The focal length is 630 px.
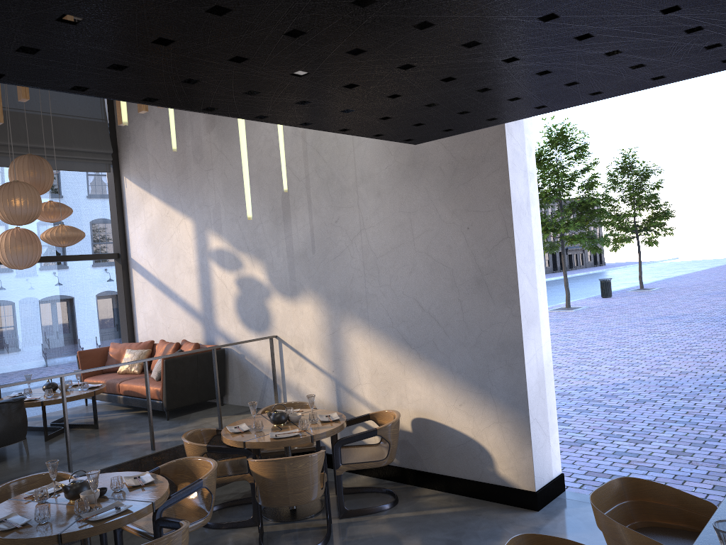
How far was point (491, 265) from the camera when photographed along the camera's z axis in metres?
5.20

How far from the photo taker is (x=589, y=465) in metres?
6.17

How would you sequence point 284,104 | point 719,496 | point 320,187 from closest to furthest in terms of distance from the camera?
1. point 284,104
2. point 719,496
3. point 320,187

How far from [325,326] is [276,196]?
155cm

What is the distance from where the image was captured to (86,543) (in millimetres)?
3962

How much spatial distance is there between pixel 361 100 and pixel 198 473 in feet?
14.4

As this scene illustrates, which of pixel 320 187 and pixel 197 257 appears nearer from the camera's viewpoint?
pixel 320 187

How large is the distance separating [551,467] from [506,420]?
23.3 inches

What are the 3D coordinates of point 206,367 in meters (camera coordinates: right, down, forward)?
(-1.84, 1.11, 7.40)

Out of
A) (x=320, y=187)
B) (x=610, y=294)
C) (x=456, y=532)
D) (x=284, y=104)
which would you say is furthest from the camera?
(x=610, y=294)

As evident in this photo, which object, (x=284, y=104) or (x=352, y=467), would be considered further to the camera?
(x=352, y=467)

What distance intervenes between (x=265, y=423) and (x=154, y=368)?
255cm

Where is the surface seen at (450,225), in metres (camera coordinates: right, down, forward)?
(0.76, -0.41, 5.44)

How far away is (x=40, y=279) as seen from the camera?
8.37 m

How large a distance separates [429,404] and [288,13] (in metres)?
5.39

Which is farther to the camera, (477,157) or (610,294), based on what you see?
(610,294)

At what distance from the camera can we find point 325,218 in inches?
253

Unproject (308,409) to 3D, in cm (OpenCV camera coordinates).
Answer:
(-53, 132, 603)

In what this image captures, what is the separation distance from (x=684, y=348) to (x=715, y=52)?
13055 mm

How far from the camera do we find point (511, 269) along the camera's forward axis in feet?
16.7

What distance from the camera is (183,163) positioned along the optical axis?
8020 millimetres

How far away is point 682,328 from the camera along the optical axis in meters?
15.1

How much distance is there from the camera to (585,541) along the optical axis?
4453 millimetres
